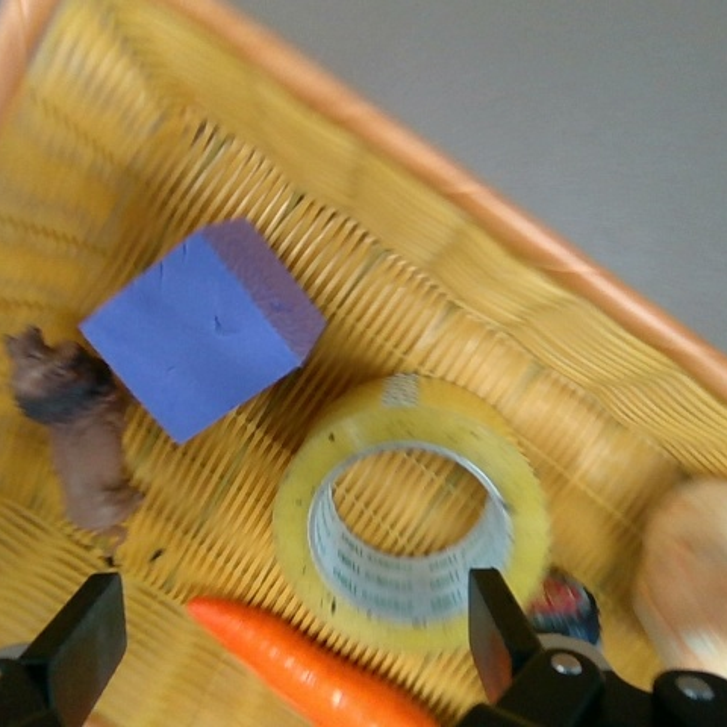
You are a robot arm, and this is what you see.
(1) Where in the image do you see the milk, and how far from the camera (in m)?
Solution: I don't see any milk in this image.
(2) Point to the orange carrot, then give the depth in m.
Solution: (305, 673), 0.286 meters
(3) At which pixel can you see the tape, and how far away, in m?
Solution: (432, 411), 0.219 meters
